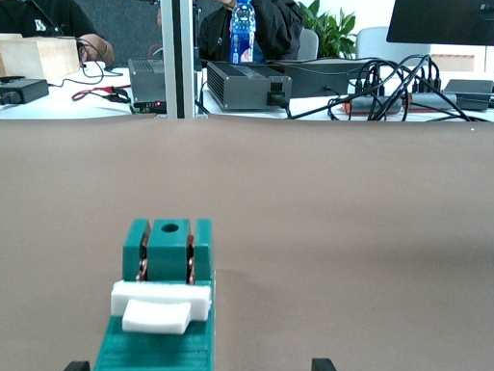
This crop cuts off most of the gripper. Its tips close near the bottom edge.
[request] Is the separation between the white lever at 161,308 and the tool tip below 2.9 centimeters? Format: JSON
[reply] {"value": false}
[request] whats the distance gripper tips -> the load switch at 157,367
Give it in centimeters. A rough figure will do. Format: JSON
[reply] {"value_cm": 4}
